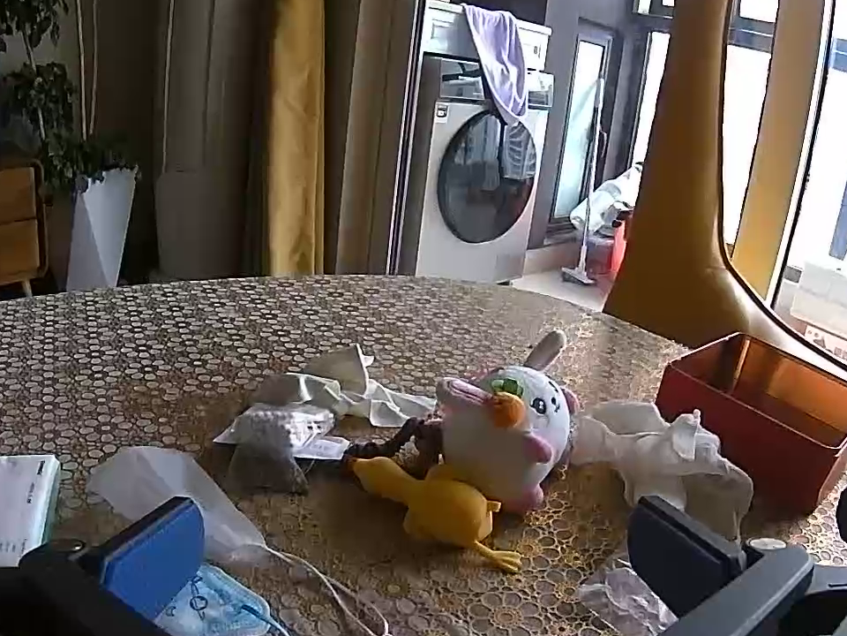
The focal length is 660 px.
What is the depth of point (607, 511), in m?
0.45
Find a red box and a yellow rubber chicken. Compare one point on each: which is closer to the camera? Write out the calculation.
Red box: at (808, 451), depth ~ 44.7 cm
Yellow rubber chicken: at (450, 511), depth ~ 39.5 cm
Depths: 39.5 < 44.7
Answer: yellow rubber chicken
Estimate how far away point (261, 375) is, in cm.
58.1
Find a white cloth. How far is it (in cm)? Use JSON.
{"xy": [337, 380], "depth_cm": 54.2}
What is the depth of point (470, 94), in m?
1.95
